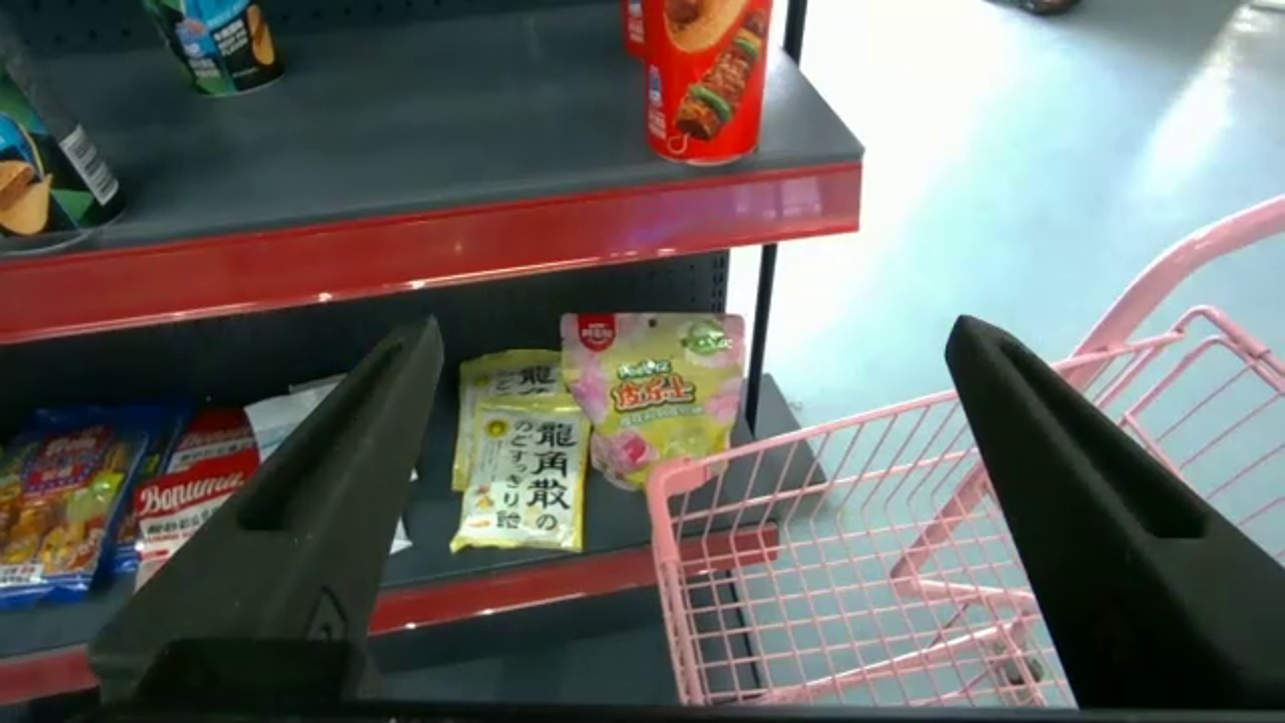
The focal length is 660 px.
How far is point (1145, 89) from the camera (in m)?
2.446
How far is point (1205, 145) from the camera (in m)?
2.160
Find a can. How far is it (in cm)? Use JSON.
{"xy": [707, 33], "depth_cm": 31.4}
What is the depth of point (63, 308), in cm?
34.0
